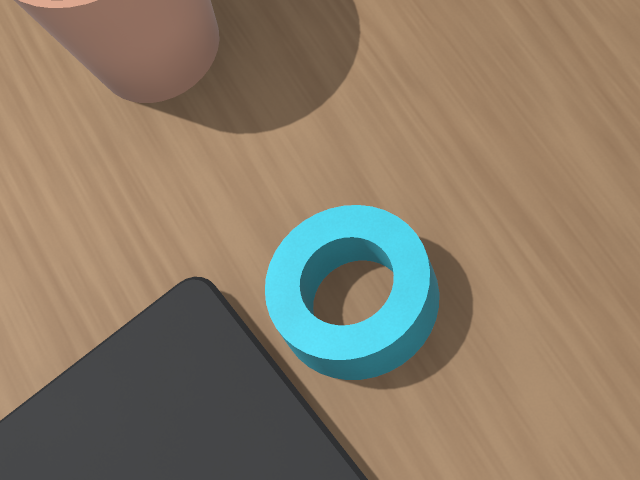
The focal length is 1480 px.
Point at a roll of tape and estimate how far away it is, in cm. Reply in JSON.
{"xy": [335, 249], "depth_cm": 50.4}
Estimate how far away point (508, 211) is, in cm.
50.9
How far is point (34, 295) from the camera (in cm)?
54.0
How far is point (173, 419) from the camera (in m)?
0.49
